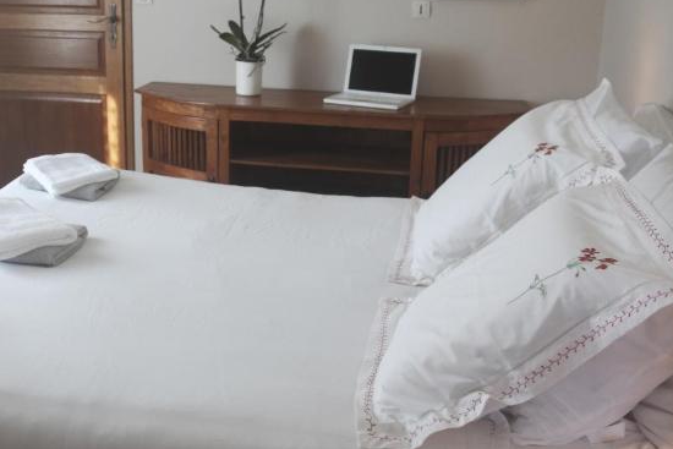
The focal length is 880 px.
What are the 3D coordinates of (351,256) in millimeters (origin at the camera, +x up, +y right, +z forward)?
(-82, 37, 2326)

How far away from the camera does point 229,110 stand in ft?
12.6

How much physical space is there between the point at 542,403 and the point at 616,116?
1104 mm

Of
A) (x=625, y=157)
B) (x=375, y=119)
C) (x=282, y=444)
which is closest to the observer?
(x=282, y=444)

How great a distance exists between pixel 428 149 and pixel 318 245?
4.89 feet

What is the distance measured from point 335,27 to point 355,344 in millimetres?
2573

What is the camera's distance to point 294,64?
421 cm

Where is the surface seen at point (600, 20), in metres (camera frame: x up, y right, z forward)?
(0.91, 1.16, 4.01)

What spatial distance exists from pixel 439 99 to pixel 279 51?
31.1 inches

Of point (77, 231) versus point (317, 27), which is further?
point (317, 27)

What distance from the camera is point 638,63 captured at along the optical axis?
3.28 meters

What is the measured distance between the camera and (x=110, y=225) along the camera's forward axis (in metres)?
2.48

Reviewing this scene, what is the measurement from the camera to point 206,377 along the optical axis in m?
1.67

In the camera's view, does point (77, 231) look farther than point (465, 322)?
Yes

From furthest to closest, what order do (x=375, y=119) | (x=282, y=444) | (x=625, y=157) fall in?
(x=375, y=119), (x=625, y=157), (x=282, y=444)

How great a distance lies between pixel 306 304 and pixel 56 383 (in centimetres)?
62

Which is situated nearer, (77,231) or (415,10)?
(77,231)

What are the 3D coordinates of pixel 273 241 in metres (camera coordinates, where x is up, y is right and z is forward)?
(-0.05, -0.17, 2.41)

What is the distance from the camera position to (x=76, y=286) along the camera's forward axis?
2038 millimetres

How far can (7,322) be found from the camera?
6.02ft

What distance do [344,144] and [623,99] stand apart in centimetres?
130

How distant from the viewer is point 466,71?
413 centimetres

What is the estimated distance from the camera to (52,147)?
4.43 metres
